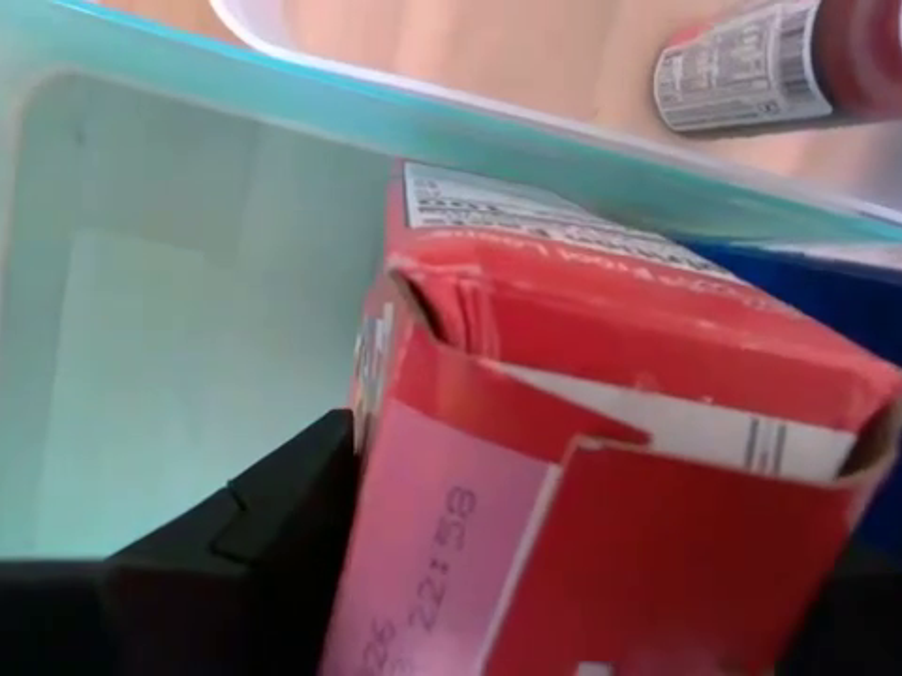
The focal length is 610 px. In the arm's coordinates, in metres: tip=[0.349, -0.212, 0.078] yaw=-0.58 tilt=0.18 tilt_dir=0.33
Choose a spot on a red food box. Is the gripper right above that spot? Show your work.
Red food box: at (628, 430)
Going straight down, the gripper lands at: (469, 437)
Error right in the image ≈ 0.002 m
Error up in the image ≈ 0.023 m
Image right, in the arm's axes = (cos(yaw), sin(yaw)) = (cos(-0.58), sin(-0.58)) = (0.836, -0.548)
Image up, in the arm's axes = (-sin(yaw), cos(yaw)) = (0.548, 0.836)
Move = error right × image right + error up × image up = 0.002 × (0.836, -0.548) + 0.023 × (0.548, 0.836) = (0.014, 0.018) m
Target = tip + move = (0.349, -0.212) + (0.014, 0.018) = (0.363, -0.194) m
Distance to move = √(0.014² + 0.018²) = 0.023 m
Lined up (within 0.02 m)? 0.023 ≥ 0.02, so no
